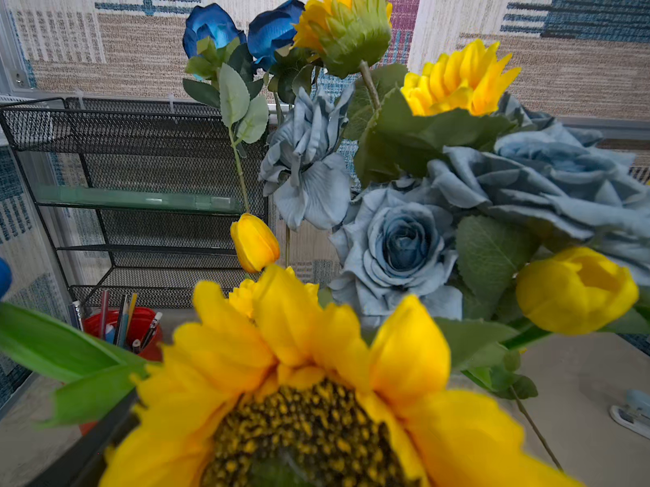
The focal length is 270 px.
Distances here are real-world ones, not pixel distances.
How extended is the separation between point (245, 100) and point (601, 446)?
0.611 m

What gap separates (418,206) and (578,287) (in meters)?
0.071

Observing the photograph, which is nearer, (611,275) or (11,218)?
(611,275)

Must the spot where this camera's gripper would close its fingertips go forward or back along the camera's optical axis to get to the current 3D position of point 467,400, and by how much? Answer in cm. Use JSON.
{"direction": "back", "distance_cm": 3.7}

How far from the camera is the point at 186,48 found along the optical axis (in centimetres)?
24.4

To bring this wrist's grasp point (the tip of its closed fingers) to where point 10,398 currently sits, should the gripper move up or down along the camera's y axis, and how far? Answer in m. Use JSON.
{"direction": "down", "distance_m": 0.199}

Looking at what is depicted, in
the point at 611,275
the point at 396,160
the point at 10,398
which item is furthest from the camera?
the point at 10,398

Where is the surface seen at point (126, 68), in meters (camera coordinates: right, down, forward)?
(-0.319, -0.264, 0.395)

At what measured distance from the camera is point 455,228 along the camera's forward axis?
156 mm

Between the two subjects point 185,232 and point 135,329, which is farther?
point 185,232

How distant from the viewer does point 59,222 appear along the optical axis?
462mm

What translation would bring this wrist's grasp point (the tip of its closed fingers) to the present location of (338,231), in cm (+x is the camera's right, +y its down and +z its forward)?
(2.0, -5.6, 8.9)

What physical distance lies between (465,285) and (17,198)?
657mm

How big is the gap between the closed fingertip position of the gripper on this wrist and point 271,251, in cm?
12.2

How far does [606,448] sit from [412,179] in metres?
0.504

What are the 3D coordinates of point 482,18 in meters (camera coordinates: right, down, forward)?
(0.247, -0.336, 0.459)

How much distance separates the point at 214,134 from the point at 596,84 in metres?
0.674

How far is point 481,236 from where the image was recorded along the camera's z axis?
0.138 metres

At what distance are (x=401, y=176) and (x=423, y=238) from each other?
0.045m

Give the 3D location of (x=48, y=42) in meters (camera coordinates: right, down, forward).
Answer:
(-0.427, -0.293, 0.363)

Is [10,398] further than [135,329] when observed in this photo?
Yes

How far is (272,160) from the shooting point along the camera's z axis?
0.599 feet

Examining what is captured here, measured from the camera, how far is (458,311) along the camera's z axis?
5.81 inches

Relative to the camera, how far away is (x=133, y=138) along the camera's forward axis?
414mm

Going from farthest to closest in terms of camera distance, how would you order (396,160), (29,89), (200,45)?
(29,89), (200,45), (396,160)

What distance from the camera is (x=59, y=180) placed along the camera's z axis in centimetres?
42.0

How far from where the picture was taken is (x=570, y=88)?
1.750ft
